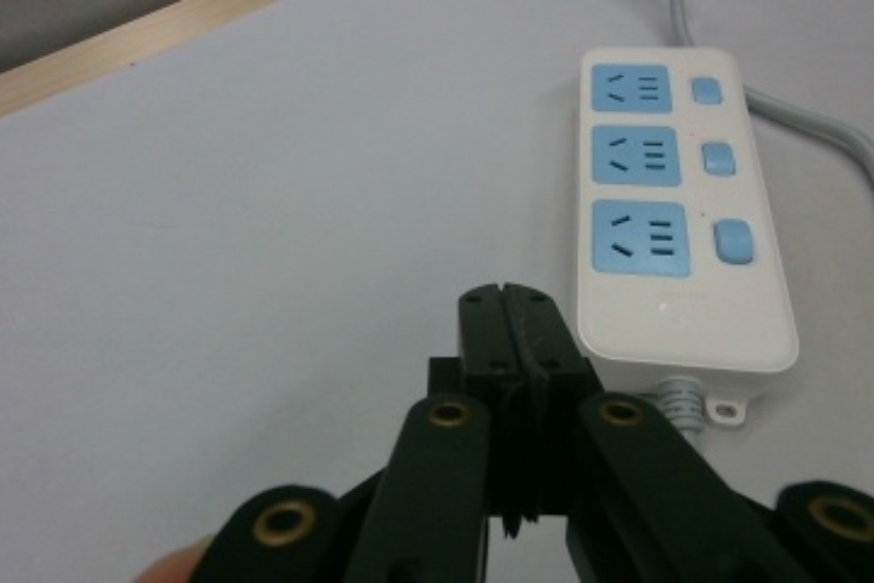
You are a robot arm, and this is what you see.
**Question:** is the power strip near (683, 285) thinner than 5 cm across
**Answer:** no

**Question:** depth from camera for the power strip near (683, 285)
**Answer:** I'd say 18.5 cm.

